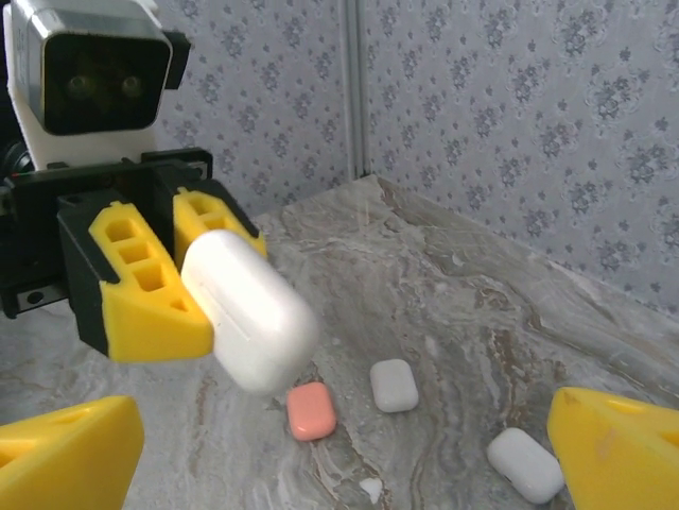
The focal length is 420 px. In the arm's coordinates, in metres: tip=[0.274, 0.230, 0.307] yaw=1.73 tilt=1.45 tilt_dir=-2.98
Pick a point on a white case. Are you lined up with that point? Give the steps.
White case: at (265, 324)
Where the gripper would land, going straight down: below the picture
Offset right in the picture ~ -0.025 m
Offset up in the picture ~ 0.039 m
Picture right, in the arm's axes = (cos(yaw), sin(yaw)) = (cos(1.73), sin(1.73)) = (-0.159, 0.987)
Picture up, in the arm's axes = (-sin(yaw), cos(yaw)) = (-0.987, -0.159)
Move = offset right * picture right + offset up * picture up = -0.025 * (-0.159, 0.987) + 0.039 * (-0.987, -0.159) = (-0.035, -0.031) m
New position = tip + move = (0.274, 0.230) + (-0.035, -0.031) = (0.239, 0.199) m
Distance to move = sqrt((-0.035)**2 + (-0.031)**2) = 0.047 m
Lined up (within 0.02 m)? 0.047 >= 0.02, so no
